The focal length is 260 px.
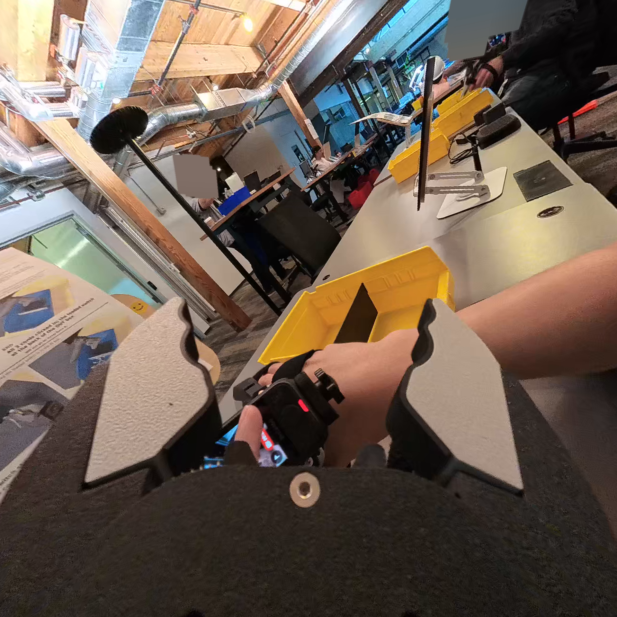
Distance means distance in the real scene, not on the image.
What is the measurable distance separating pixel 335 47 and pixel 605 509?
6837mm

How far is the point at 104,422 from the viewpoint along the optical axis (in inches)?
2.53

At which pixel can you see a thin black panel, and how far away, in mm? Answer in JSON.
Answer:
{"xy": [425, 133], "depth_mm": 584}

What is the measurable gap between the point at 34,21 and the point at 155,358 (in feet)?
10.742

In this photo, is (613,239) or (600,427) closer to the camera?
(600,427)

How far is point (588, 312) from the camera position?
0.198 metres

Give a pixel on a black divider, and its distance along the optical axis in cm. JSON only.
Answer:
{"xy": [357, 317], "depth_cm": 46.7}

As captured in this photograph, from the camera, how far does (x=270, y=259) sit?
3202 mm

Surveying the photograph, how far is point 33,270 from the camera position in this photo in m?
0.431

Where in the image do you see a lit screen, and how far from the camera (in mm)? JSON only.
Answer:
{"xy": [277, 457], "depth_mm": 138}

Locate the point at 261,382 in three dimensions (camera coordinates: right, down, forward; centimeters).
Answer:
(-4.3, 6.8, 23.6)

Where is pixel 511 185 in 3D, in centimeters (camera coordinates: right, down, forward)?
(54.0, -32.8, 68.8)

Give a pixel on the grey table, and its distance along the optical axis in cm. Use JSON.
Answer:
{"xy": [500, 247], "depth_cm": 47.6}

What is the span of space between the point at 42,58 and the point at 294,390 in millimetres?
3511

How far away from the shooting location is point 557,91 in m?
1.375

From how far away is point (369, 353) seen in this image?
8.05 inches

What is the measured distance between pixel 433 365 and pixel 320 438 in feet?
0.282

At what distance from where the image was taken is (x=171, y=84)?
12.602ft

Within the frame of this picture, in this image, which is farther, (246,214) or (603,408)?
(246,214)

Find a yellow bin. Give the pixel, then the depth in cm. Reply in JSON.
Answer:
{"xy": [400, 283], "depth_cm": 47.7}

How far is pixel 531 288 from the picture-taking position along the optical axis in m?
0.220

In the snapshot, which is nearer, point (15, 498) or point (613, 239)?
point (15, 498)
